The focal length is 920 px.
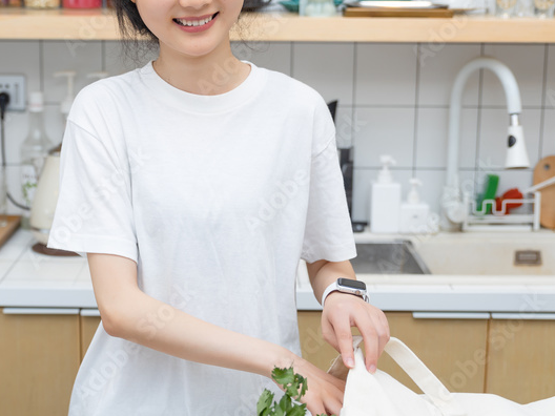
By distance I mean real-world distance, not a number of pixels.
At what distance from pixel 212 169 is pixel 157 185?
8 centimetres

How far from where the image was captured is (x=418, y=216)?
2.40 m

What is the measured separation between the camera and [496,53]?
2.45 m

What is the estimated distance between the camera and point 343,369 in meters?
1.14

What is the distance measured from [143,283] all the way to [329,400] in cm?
36

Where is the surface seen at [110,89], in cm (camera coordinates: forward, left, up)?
(128, 24, 17)

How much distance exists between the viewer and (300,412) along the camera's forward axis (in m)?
1.00

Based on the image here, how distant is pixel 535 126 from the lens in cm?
248

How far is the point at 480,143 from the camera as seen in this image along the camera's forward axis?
2489 mm

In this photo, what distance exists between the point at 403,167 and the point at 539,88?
0.40m

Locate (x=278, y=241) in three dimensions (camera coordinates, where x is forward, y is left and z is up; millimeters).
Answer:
(1334, 0, -48)

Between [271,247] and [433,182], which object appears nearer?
[271,247]

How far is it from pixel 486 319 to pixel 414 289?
0.55 ft

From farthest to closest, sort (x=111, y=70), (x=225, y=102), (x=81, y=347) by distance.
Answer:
(x=111, y=70), (x=81, y=347), (x=225, y=102)

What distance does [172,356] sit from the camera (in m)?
1.32

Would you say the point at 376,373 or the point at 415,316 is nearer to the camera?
the point at 376,373

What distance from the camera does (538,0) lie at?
2.30 metres

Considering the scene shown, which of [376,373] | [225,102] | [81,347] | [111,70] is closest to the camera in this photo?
[376,373]

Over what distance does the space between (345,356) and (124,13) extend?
1.95 feet

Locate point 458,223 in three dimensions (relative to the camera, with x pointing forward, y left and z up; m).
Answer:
(2.42, -0.46, -0.04)

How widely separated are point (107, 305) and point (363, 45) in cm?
144

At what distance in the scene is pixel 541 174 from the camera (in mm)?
2479

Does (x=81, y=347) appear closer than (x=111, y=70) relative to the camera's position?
Yes
